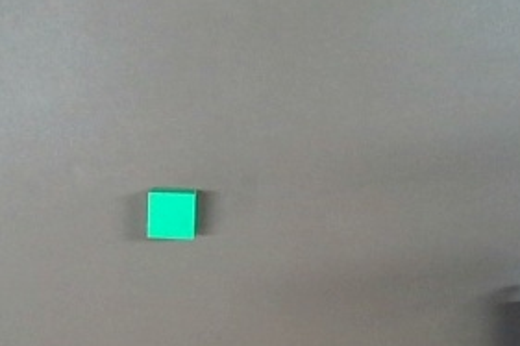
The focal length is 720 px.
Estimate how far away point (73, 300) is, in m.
0.601
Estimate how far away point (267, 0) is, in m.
0.554
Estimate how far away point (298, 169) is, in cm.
57.8
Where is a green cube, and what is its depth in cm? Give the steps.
Location: (169, 204)
Edge pixels: (172, 189), (172, 239)
Apparent span = 239 - 189 = 50 px
Real span ≈ 4.0 cm
Depth = focal length · real span / apparent span = 720 · 4.0 / 50 = 57.6 cm
